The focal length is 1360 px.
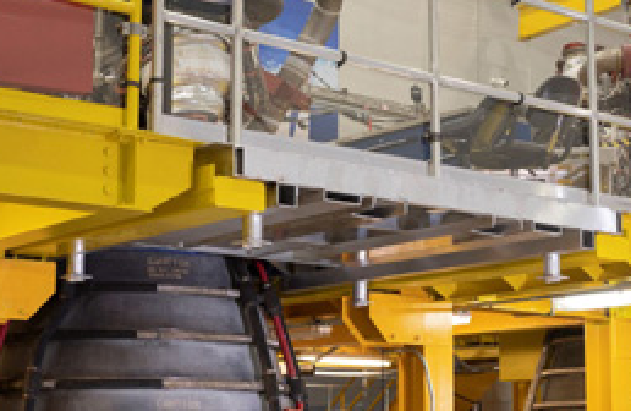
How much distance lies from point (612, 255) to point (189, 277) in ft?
8.58

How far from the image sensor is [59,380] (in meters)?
8.08

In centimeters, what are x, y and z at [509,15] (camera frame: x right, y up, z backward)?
(247, 241, -1725)

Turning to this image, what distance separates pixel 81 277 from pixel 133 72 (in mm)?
2003

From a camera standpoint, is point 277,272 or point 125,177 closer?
point 125,177

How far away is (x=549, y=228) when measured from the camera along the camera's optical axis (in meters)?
7.71

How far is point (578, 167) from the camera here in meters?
9.05

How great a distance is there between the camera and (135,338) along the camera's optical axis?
8.23 metres

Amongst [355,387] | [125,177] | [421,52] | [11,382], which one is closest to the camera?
[125,177]

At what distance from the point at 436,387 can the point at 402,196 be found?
383cm

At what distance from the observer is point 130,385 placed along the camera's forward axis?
8.07 metres

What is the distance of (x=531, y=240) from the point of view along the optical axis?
8153mm

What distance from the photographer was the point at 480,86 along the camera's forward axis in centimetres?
724

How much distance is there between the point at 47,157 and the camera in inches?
230

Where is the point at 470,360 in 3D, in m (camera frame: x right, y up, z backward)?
(2.34, -2.34, -20.35)

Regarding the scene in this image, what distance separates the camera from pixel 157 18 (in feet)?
19.9

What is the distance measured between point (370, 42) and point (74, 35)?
933 centimetres

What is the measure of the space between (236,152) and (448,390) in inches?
184

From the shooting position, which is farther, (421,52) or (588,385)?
(421,52)

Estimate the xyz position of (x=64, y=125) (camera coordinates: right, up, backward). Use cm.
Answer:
(-107, 34, -589)

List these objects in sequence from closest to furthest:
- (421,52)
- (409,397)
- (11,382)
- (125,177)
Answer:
(125,177)
(11,382)
(409,397)
(421,52)

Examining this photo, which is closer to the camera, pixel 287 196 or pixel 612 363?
pixel 287 196

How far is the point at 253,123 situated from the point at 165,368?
1914mm
